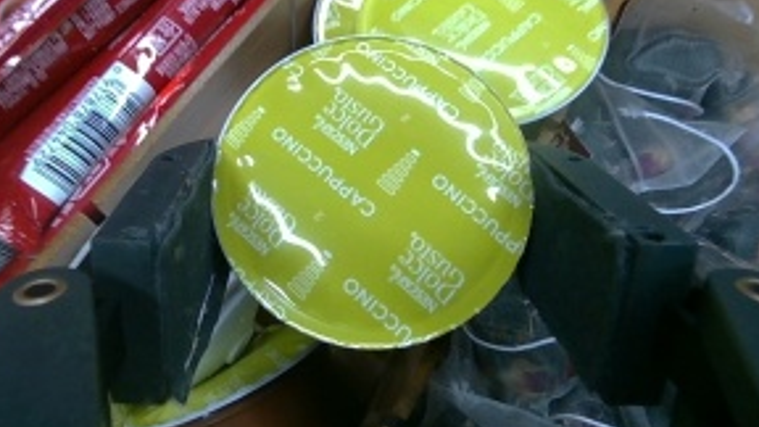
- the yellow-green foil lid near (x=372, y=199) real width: 1.9 in.
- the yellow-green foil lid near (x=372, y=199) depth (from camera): 3.4 in.
